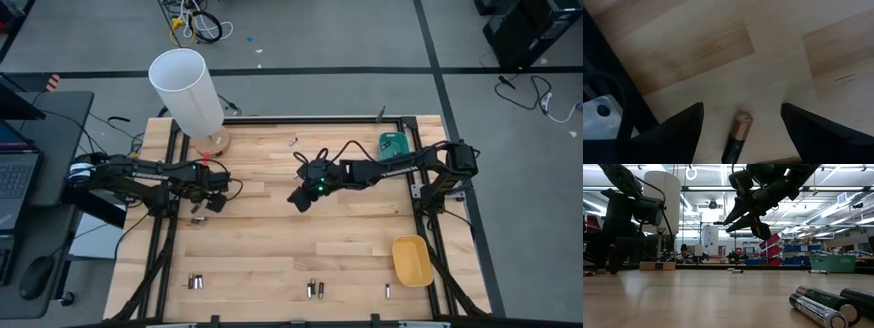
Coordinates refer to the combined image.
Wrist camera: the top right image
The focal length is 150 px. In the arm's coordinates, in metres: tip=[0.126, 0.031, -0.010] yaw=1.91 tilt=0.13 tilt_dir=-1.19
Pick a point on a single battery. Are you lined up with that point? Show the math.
Single battery: at (737, 137)
Going straight down, the gripper lands at: (742, 108)
Error right in the image ≈ -0.003 m
Error up in the image ≈ -0.024 m
Image right, in the arm's axes = (cos(yaw), sin(yaw)) = (cos(1.91), sin(1.91)) = (-0.333, 0.943)
Image up, in the arm's axes = (-sin(yaw), cos(yaw)) = (-0.943, -0.333)
Move = error right × image right + error up × image up = -0.003 × (-0.333, 0.943) + (-0.024) × (-0.943, -0.333) = (0.024, 0.005) m
New position = tip + move = (0.126, 0.031) + (0.024, 0.005) = (0.150, 0.036) m
Distance to move = √(0.024² + 0.005²) = 0.025 m
Lined up (within 0.02 m)? 0.025 ≥ 0.02, so no
